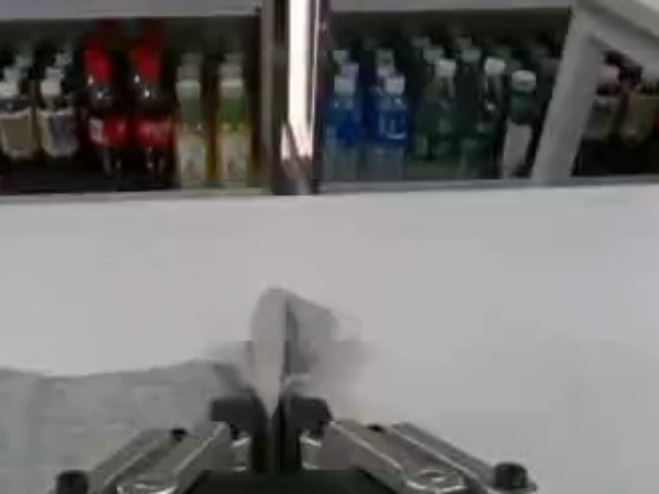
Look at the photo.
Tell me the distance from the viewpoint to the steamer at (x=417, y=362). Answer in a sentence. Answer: I can't tell, because I don't see any steamer.
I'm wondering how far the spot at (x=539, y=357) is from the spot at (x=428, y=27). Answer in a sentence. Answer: The segment joining the spot at (x=428, y=27) and the spot at (x=539, y=357) has a length of 110.3 centimeters.
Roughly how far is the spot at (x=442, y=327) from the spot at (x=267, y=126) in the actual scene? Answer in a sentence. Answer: Going straight from the spot at (x=442, y=327) to the spot at (x=267, y=126) covers 83.6 centimeters.
